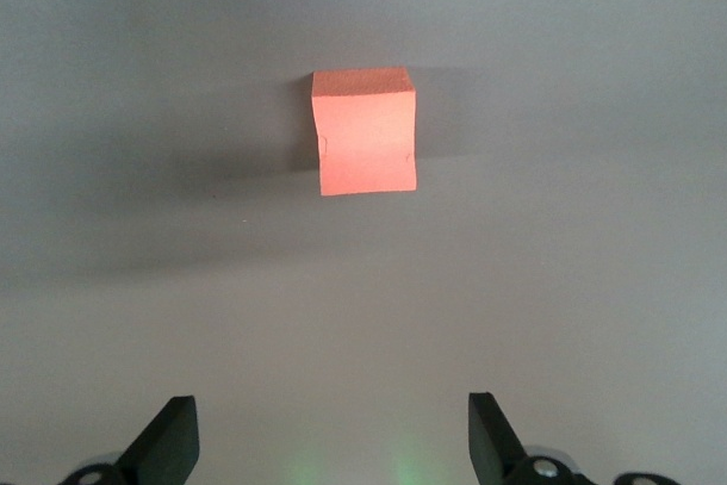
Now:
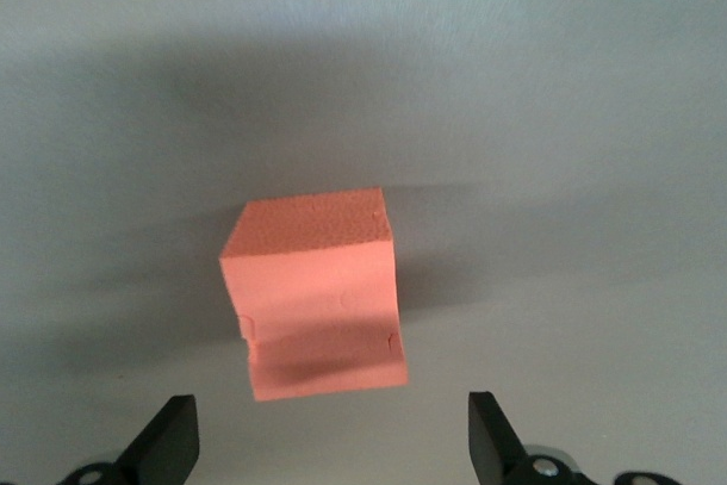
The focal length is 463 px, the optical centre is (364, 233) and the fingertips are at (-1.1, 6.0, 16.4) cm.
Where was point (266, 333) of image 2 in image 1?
[333, 148]
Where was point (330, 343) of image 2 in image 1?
[371, 158]
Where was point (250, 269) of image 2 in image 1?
[329, 105]
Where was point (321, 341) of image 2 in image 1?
[365, 156]
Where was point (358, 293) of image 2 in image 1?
[391, 125]
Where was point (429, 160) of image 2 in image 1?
[439, 48]
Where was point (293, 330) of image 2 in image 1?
[349, 148]
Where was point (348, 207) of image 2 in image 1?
[384, 76]
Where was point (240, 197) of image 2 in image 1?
[310, 66]
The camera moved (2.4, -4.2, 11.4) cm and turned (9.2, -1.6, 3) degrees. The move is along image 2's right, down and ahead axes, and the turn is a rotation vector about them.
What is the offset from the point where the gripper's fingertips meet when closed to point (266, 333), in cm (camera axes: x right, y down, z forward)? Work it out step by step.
Same point in image 1: (333, 148)
Lens distortion: small
Without the rotation = (333, 148) rotated by (-9.2, 1.6, -3) degrees = (344, 225)
Shift in y = 225 − 333 = -108 px
Pixels from centre = 225 − 233 = -8 px
Depth = (focal length × move down − pixels from centre × move ahead) / shift = (463 × (-4.2) − (-8) × 11.4) / (-108) = (-1944.6 − (-91.2)) / (-108) = -1853.4 / (-108) = 17.2 cm
Right of the camera = (x − centre x) × depth / focal length = (266 − 364) × 17.2 / 463 = -3.6 cm
Down from the camera = (y − centre y) × depth / focal length = (333 − 233) × 17.2 / 463 = 3.7 cm
From the fingertips = (right, down, depth) − fingertips = (-3.6, 3.7, 17.2) − (-1.1, 6.0, 16.4) = (-2.5, -2.3, 0.8) cm
Is that point where the fingertips would close? no
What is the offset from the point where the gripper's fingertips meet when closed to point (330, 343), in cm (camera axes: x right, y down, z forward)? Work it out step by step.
Same point in image 1: (371, 158)
Lens distortion: small
Without the rotation = (371, 158) rotated by (-9.2, 1.6, -3) degrees = (382, 232)
Shift in y = 232 − 343 = -111 px
Pixels from centre = 232 − 233 = -1 px
Depth = (focal length × move down − pixels from centre × move ahead) / shift = (463 × (-4.2) − (-1) × 11.4) / (-111) = (-1944.6 − (-11.4)) / (-111) = -1933.2 / (-111) = 17.4 cm
Right of the camera = (x − centre x) × depth / focal length = (330 − 364) × 17.4 / 463 = -1.3 cm
Down from the camera = (y − centre y) × depth / focal length = (343 − 233) × 17.4 / 463 = 4.1 cm
From the fingertips = (right, down, depth) − fingertips = (-1.3, 4.1, 17.4) − (-1.1, 6.0, 16.4) = (-0.2, -1.9, 1.0) cm
Is that point where the fingertips would close? maybe
